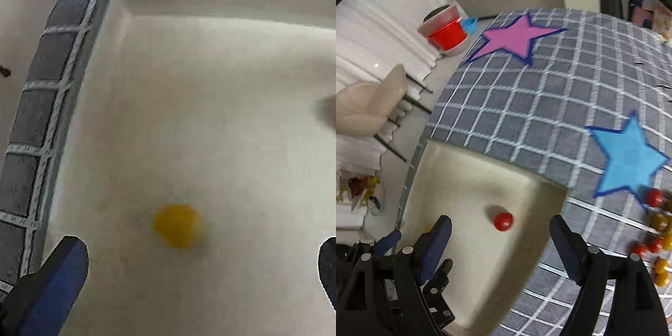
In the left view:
Q: What's the grasp width for the yellow cherry tomato at x=177, y=224?
A: roughly 2.1 cm
Q: Give the 3D distance separating the yellow cherry tomato at x=177, y=224 and the cream tray at x=254, y=32.
A: roughly 11.5 cm
Q: Seen from the camera, which is farther off, the cream tray at x=254, y=32 or the yellow cherry tomato at x=177, y=224?
A: the cream tray
